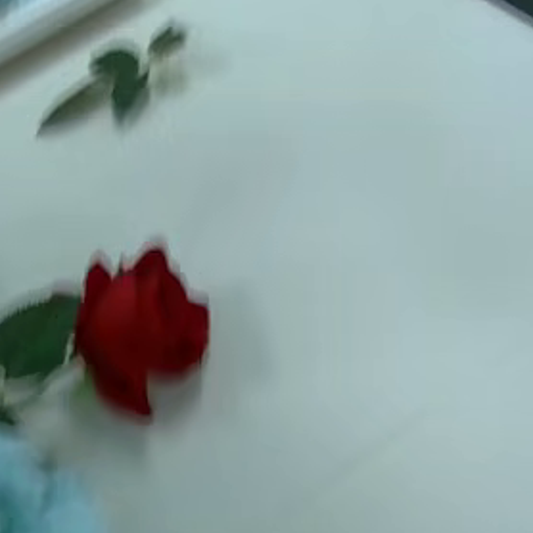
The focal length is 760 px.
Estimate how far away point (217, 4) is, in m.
0.666
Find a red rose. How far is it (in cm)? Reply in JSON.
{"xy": [139, 321], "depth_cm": 41.0}
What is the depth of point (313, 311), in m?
0.450
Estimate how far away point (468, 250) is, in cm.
44.5
